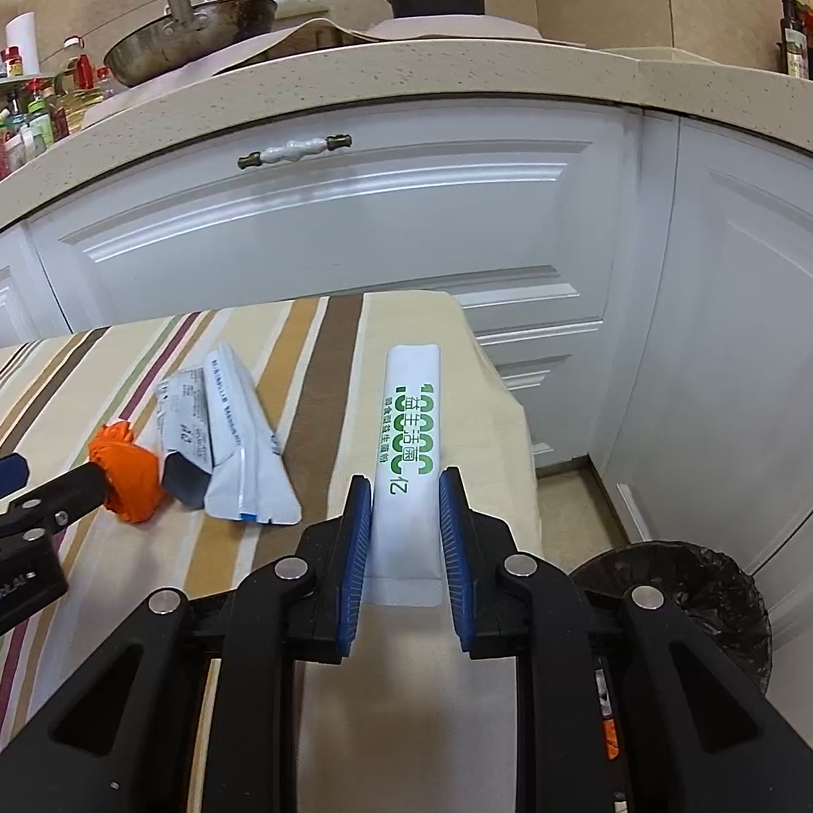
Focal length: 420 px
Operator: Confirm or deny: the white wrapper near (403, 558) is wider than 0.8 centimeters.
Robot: Yes
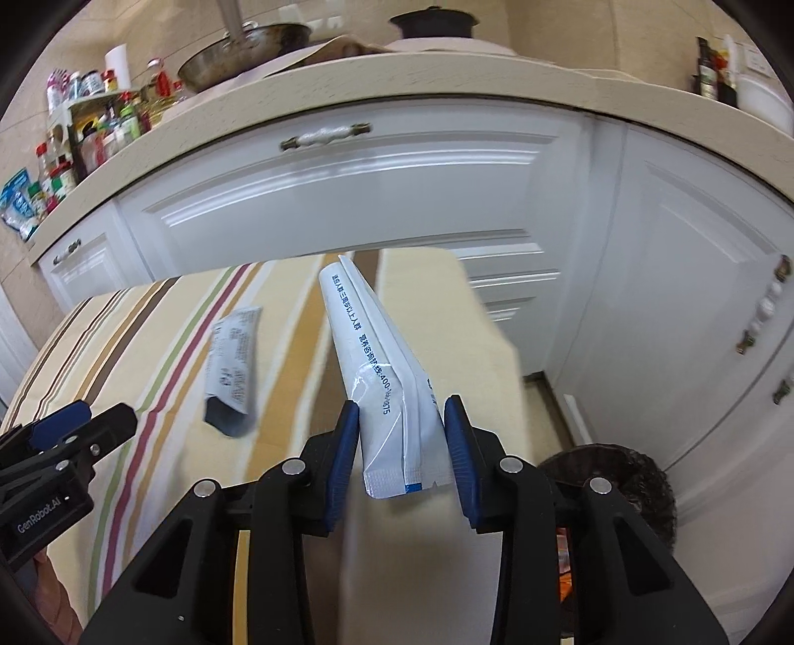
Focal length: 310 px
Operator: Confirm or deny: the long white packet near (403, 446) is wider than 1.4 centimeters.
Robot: Yes
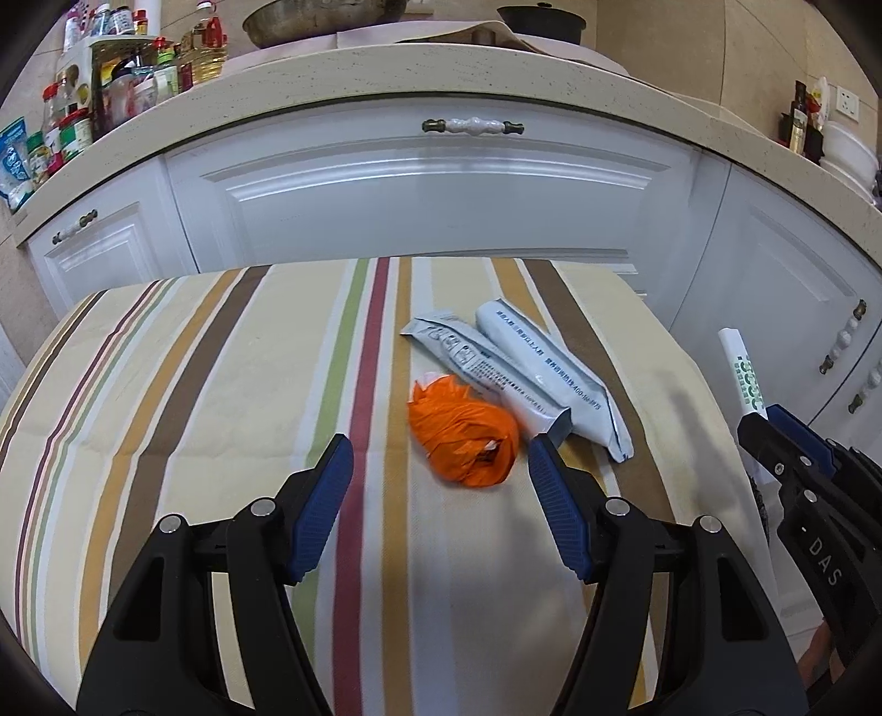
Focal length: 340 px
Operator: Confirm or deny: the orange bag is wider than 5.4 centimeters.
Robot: No
